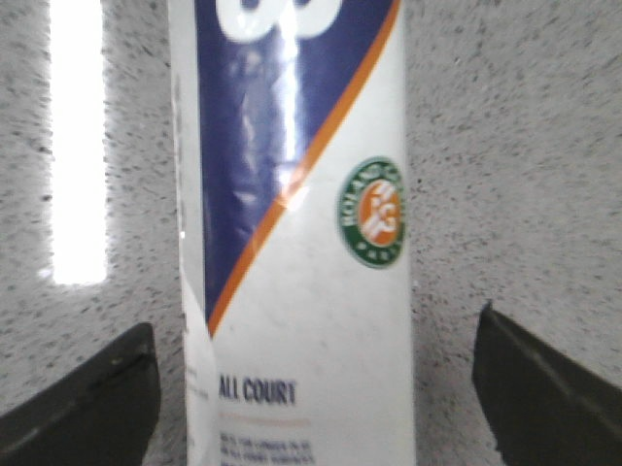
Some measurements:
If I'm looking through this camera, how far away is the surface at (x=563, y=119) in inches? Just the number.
8.7
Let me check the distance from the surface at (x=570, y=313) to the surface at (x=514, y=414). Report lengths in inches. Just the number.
6.0
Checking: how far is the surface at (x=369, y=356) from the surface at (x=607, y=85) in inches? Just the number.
8.2
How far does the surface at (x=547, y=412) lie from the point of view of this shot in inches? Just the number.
3.3
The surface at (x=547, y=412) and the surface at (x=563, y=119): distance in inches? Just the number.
6.9
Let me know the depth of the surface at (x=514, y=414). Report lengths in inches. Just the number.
3.8
